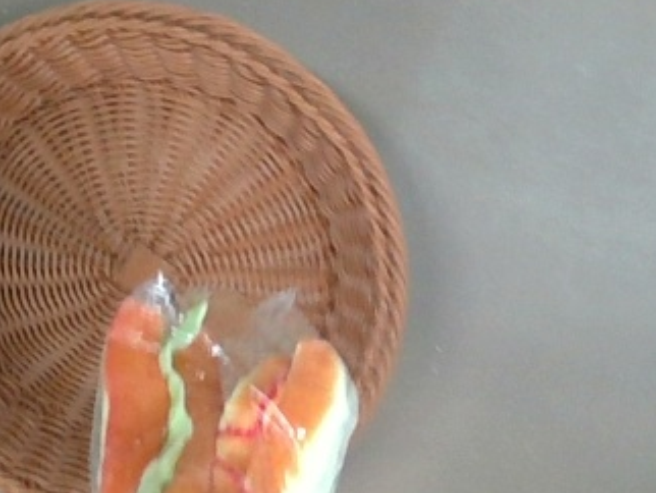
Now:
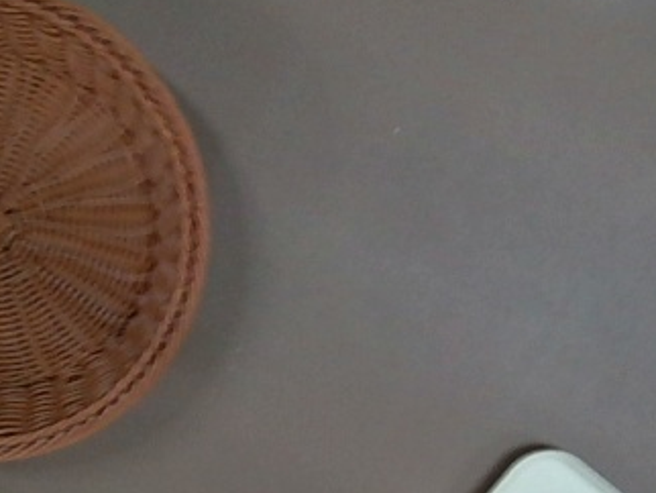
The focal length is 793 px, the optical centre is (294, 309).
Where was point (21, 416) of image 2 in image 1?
hidden
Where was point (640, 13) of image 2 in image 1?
out of view
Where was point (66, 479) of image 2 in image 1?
out of view
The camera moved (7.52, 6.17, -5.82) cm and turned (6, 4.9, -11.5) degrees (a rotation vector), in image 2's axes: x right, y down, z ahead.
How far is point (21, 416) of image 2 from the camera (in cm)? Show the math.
In image 1: hidden, so can't triangulate
Estimated depth ≈ 51.0 cm
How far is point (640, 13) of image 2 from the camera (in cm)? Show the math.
In image 1: out of view, so can't triangulate
Estimated depth ≈ 52.6 cm
